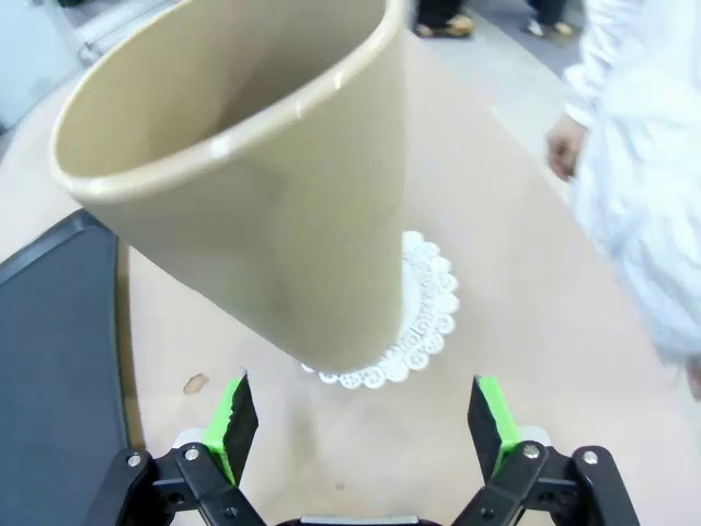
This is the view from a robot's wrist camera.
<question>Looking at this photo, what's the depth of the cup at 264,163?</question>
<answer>Looks like 5.9 cm.</answer>
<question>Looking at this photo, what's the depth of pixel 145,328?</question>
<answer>Looks like 23.1 cm.</answer>
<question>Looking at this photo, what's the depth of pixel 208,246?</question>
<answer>Looks like 7.2 cm.</answer>
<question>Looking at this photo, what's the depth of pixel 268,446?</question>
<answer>Looks like 18.5 cm.</answer>
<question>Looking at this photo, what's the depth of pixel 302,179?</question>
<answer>Looks like 6.6 cm.</answer>
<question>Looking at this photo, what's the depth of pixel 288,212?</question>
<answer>Looks like 7.1 cm.</answer>
